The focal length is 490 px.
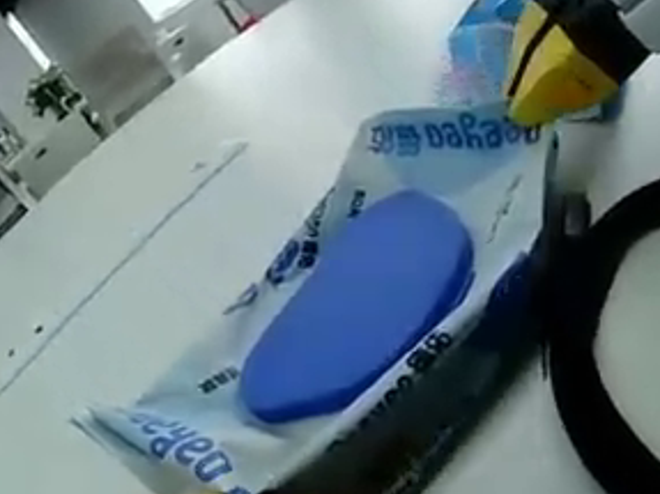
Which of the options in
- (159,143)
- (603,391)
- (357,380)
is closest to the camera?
(603,391)

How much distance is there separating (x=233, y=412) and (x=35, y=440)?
16.6cm

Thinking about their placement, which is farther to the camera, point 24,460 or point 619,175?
point 24,460

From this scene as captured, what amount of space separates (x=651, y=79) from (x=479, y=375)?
0.667 ft

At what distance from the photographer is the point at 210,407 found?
15.3 cm

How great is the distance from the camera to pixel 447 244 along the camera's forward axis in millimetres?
162

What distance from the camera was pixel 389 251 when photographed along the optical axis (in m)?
0.175

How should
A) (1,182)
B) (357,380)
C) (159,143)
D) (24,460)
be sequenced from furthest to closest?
1. (1,182)
2. (159,143)
3. (24,460)
4. (357,380)

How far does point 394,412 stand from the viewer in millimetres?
115

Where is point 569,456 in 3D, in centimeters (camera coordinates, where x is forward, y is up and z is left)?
(11.2, -5.5, -6.7)

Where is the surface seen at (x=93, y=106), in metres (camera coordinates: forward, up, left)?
(2.282, 0.761, 1.224)

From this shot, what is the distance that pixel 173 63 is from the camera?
2430mm

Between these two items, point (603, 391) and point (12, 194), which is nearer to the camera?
point (603, 391)

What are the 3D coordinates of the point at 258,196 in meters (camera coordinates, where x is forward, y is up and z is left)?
(0.316, 0.033, 0.046)

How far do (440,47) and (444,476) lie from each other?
34.2 cm

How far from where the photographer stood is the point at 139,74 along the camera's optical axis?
2302 millimetres

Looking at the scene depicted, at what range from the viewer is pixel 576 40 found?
145mm

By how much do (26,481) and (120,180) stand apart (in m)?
0.403

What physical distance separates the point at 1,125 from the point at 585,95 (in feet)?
20.427

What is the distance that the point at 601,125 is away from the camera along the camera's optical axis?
0.677 ft

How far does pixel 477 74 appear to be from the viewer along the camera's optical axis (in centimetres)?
23.6

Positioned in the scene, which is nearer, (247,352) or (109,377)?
(247,352)

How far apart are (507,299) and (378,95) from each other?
25.4cm
